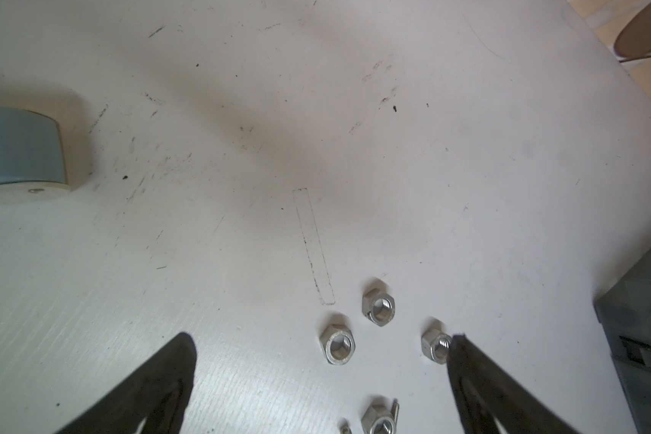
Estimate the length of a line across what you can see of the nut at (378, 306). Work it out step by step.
Real span ~ 2.9 cm
Opposite edges: (363, 295), (393, 317)
Apparent span = sqrt((393 - 363)**2 + (317 - 295)**2) = 37 px
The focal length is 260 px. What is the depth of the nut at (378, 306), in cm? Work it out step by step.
Depth = focal length * real span / apparent span = 260 * 2.9 / 37 = 20.4 cm
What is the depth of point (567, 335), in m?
0.292
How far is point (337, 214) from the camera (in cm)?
21.3
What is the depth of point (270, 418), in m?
0.186
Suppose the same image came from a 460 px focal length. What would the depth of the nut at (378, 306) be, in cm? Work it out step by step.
Depth = focal length * real span / apparent span = 460 * 2.9 / 37 = 36.1 cm
